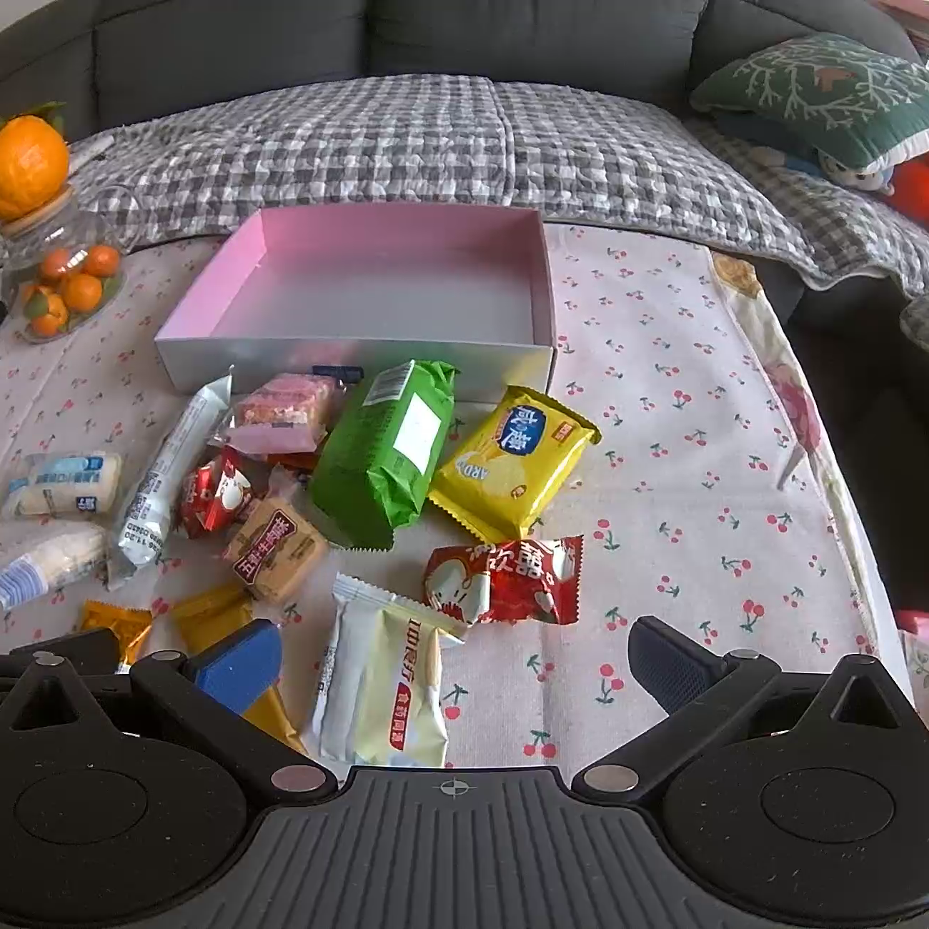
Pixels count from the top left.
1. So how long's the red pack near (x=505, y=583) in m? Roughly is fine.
0.07
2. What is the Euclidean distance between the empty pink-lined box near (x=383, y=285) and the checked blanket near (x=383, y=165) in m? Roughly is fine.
0.15
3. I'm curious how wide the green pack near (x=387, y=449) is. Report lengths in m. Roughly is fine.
0.05
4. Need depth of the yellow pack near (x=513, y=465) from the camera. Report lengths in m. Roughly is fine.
0.26
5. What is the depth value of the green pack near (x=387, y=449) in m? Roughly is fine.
0.23
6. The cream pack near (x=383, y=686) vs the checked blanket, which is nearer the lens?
cream pack
